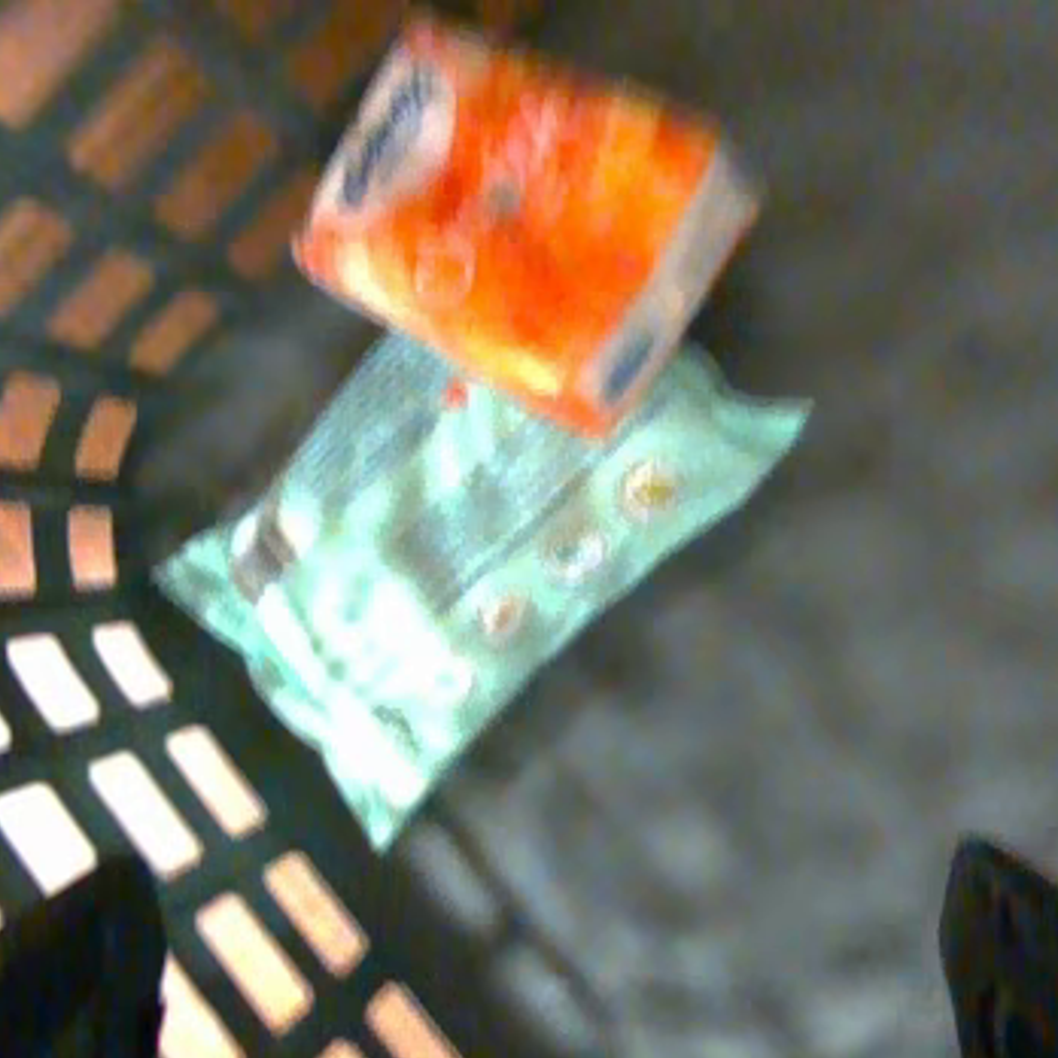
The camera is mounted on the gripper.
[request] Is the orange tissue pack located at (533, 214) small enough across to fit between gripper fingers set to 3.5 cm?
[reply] No
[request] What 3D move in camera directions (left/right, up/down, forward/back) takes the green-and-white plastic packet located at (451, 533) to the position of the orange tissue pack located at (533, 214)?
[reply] 1.9 cm to the right, 5.7 cm up and 4.1 cm back
